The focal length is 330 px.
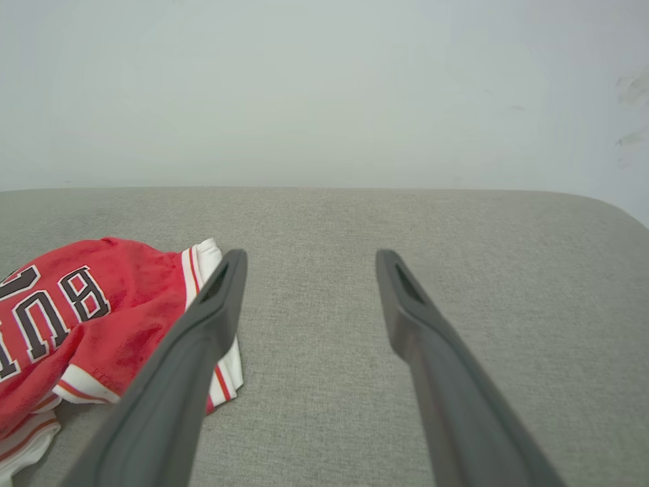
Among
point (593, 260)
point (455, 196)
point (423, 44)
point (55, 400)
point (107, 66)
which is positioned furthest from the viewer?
point (107, 66)

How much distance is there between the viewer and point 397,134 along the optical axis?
585 mm

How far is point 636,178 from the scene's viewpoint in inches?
23.38

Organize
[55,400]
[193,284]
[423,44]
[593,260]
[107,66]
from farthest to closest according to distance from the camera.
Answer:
[107,66] → [423,44] → [593,260] → [193,284] → [55,400]

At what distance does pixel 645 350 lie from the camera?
25.7 cm

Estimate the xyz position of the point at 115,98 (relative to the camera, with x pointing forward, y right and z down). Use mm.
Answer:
(585, -391, -272)

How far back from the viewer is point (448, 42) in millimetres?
499

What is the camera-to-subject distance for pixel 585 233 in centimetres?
38.1

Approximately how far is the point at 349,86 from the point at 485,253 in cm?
35.8

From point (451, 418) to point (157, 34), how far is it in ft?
2.180

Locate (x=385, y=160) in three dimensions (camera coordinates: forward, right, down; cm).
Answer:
(61.4, 11.1, -15.4)

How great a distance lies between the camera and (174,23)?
1.667 feet

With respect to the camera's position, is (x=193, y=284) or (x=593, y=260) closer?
(x=193, y=284)

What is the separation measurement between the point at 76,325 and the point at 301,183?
479 millimetres

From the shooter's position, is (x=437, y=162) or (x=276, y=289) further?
(x=437, y=162)

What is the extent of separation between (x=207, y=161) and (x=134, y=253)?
1.282 feet

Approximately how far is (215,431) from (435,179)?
1.825ft

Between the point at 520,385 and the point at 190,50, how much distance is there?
0.628 m

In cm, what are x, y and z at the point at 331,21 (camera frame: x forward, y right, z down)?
(49.4, 1.1, -33.8)

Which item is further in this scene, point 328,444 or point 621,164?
point 621,164

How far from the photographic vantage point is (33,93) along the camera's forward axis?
591 millimetres

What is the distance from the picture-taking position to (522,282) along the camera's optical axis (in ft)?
1.025

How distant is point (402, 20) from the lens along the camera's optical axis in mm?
488
